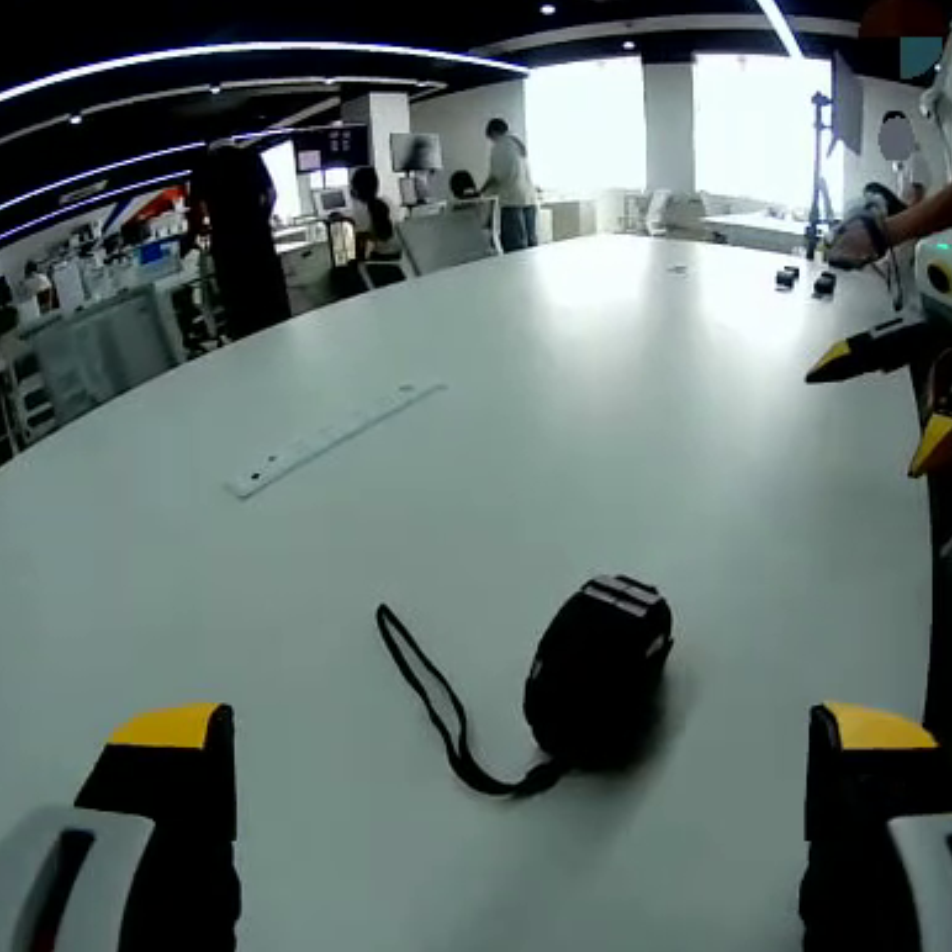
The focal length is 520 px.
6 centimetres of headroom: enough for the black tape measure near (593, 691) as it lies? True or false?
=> false
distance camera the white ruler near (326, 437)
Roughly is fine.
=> 54 centimetres
